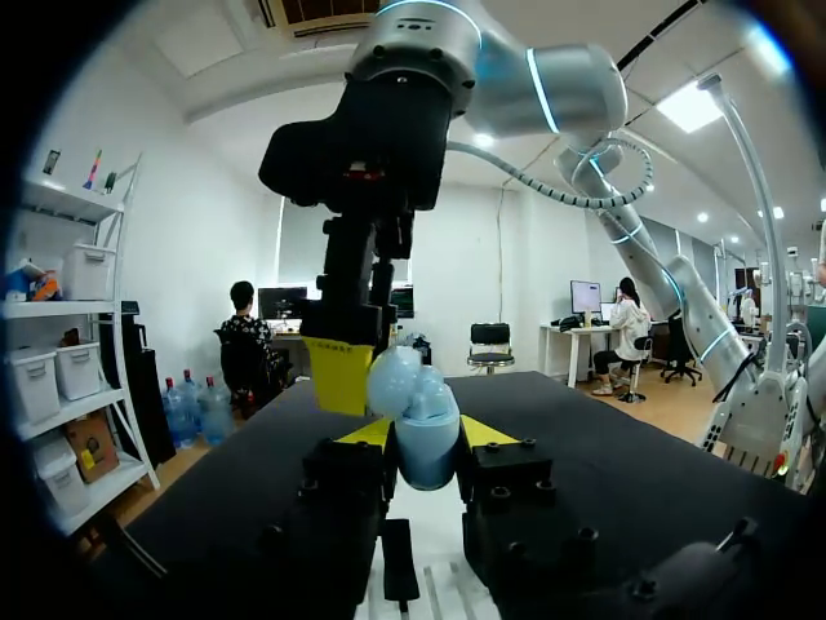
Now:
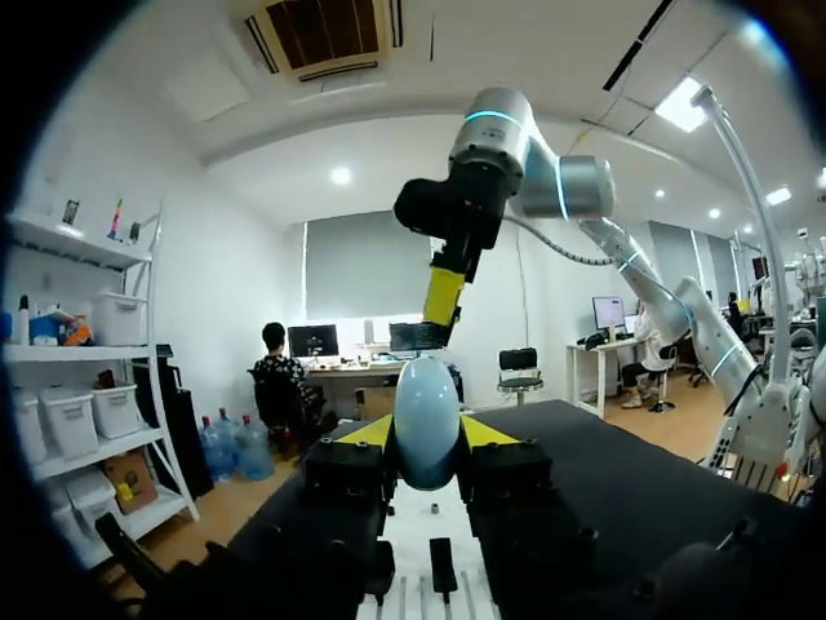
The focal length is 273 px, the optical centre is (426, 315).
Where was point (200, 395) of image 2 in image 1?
[165, 356]
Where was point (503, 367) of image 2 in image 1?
[474, 341]
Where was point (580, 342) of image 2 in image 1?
[554, 324]
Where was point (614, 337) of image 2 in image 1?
[590, 322]
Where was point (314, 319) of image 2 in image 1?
[285, 281]
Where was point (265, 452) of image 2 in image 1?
[227, 416]
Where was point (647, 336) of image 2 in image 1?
[623, 324]
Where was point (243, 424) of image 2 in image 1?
[206, 386]
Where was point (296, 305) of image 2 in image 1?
[269, 266]
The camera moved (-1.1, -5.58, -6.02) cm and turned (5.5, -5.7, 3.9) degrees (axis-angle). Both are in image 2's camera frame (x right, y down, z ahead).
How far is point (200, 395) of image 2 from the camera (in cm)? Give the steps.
Same point in image 1: (165, 356)
Lens distortion: too large to triangulate
Depth by eye ≈ 150.2 cm
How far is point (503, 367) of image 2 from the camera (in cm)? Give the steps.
Same point in image 1: (474, 341)
Lens distortion: small
Corrected for the turn = (474, 341) rotated by (-5.5, 5.7, -3.9) degrees = (506, 364)
Shift in x = 506 - 503 = 3 px, too small to triangulate
Depth by eye ≈ 208.2 cm
